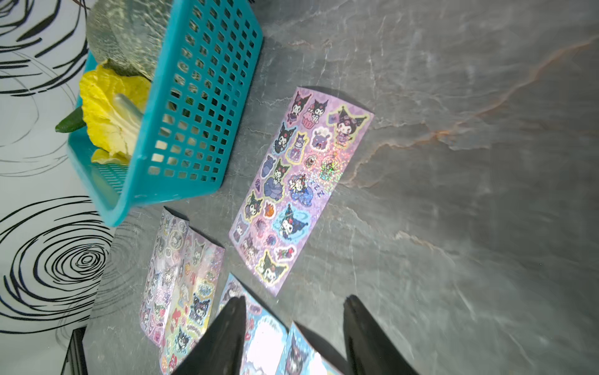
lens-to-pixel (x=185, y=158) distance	199 mm
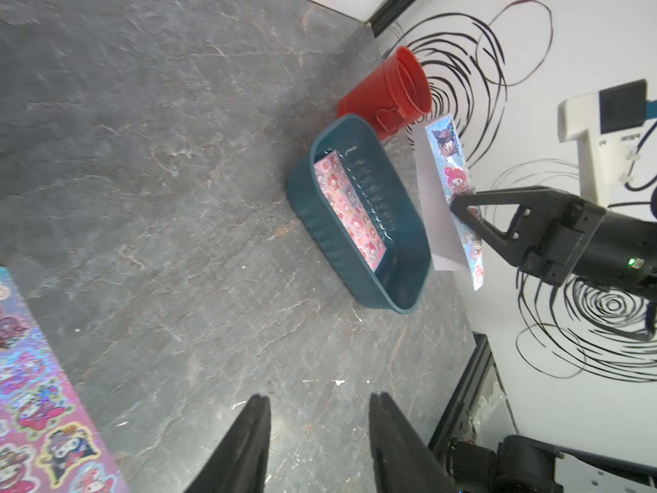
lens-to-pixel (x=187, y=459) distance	219 mm
